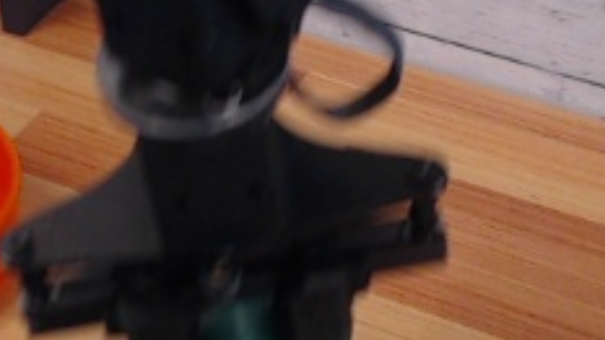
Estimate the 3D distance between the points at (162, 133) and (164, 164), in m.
0.017
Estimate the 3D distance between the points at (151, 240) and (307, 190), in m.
0.037
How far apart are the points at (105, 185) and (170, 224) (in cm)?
2.8
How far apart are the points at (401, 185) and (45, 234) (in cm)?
8.1
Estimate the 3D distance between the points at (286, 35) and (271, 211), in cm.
5.1
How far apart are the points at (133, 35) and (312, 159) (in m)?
0.068
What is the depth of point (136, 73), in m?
0.318
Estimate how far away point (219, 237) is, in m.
0.350
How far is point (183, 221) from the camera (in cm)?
34.4
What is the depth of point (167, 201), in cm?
33.8
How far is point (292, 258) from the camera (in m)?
0.370
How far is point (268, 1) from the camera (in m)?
0.295
